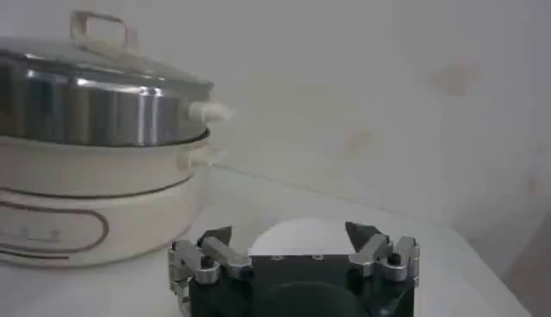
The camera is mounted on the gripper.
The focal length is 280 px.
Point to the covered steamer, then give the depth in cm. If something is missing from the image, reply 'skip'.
x=95, y=163, 27.6 cm
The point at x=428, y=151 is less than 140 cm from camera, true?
Yes.
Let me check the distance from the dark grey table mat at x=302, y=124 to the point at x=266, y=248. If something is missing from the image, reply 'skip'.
skip
